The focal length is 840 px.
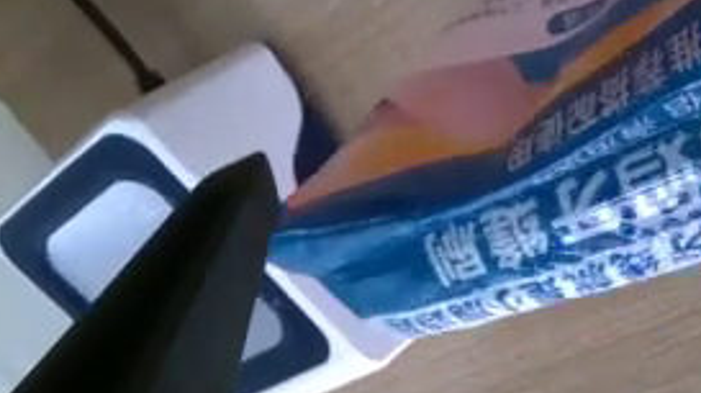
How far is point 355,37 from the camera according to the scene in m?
0.262

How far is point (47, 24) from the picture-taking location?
0.332m

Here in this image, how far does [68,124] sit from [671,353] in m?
0.238

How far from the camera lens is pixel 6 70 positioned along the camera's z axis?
0.354m

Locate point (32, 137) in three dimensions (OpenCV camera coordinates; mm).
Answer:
(-117, -22, 354)

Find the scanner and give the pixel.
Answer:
(134, 227)

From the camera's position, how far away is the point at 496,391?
28.7 centimetres

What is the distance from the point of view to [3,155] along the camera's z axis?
33.2 cm

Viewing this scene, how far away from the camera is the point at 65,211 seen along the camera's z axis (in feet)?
0.910

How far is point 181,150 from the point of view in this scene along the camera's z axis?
0.249 metres

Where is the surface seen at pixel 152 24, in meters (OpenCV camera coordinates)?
(-0.064, -0.058, 0.306)

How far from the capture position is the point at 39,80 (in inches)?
13.60
